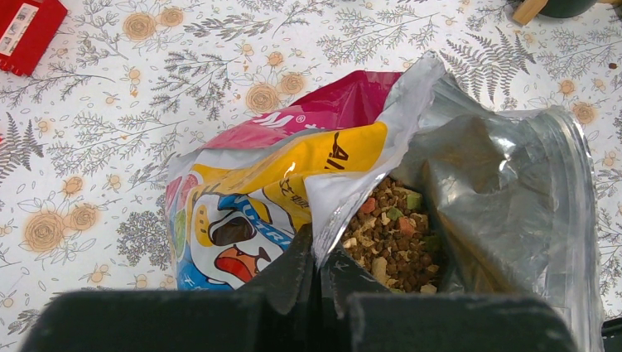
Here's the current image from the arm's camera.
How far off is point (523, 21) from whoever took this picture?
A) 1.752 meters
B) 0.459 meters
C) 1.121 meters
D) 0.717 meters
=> B
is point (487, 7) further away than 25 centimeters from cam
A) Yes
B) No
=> A
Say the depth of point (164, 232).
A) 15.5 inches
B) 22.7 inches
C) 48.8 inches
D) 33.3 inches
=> A
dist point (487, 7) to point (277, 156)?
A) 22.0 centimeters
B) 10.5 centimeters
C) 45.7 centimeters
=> C
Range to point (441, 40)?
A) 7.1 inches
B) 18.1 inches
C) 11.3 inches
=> B
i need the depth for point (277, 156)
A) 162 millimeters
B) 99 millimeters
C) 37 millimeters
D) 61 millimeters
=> A
